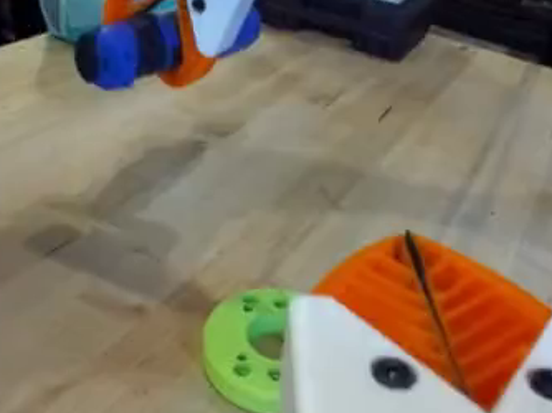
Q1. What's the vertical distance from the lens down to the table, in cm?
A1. 28.3 centimetres.

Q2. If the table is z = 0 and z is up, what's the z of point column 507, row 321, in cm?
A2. 21.0 centimetres.

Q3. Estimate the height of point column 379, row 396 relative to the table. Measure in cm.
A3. 21.4 centimetres.

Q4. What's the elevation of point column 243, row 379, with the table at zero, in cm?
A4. 1.8 centimetres.

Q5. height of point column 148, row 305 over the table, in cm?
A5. 0.0 centimetres.

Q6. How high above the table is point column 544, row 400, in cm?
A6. 21.5 centimetres.

